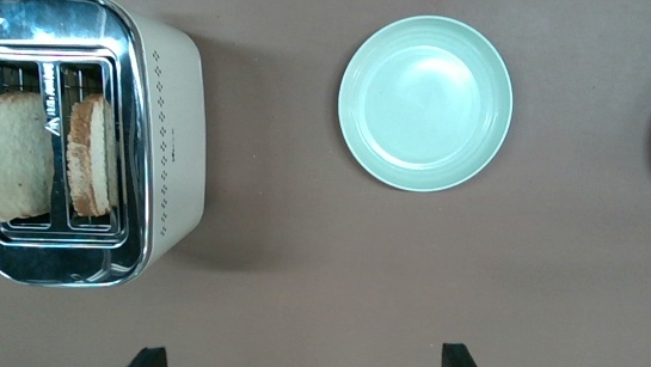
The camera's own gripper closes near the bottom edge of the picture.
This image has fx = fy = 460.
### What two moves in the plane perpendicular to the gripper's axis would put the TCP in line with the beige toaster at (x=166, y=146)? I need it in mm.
145 mm left, 71 mm up.

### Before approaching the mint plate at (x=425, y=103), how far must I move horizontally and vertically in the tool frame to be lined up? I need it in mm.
114 mm right, 119 mm up.

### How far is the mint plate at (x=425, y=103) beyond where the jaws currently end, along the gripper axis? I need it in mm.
Around 392 mm.

